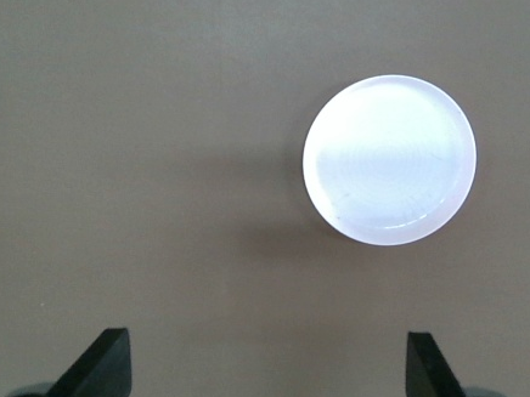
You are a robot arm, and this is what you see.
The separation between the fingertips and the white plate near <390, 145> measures 37.7 centimetres.
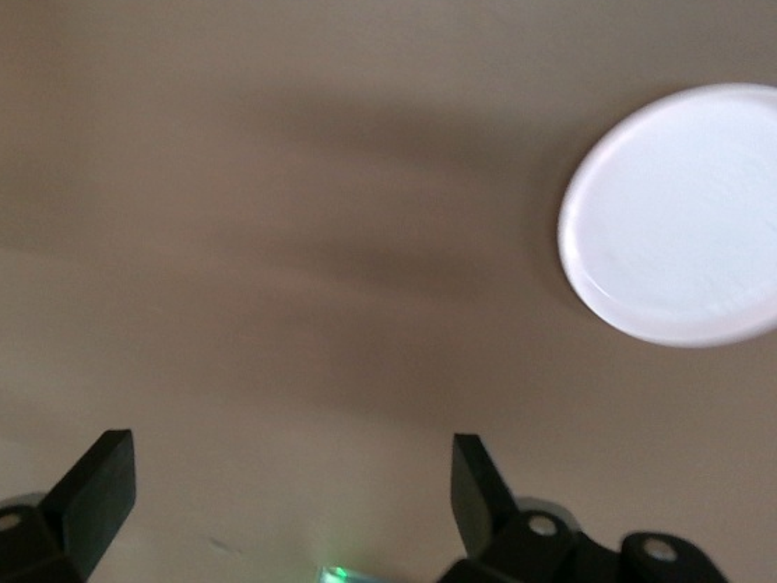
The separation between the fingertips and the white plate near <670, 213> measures 34.3 centimetres.
